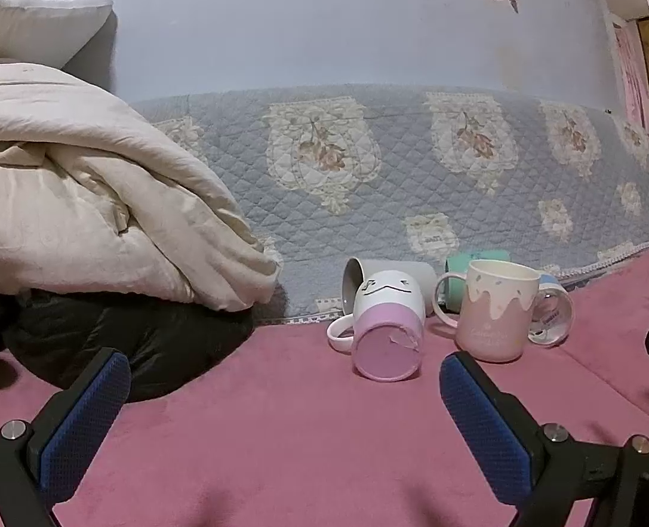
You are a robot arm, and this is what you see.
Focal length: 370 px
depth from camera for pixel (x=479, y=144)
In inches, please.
24.4 inches
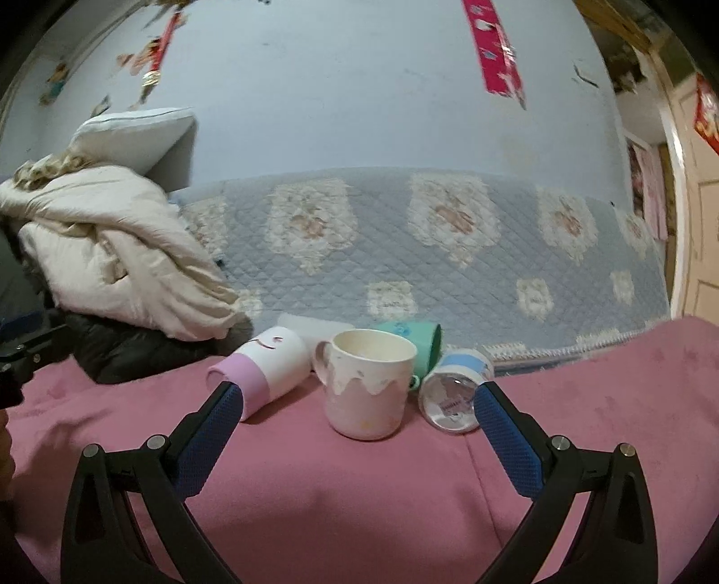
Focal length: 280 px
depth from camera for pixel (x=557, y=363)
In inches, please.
16.2 inches
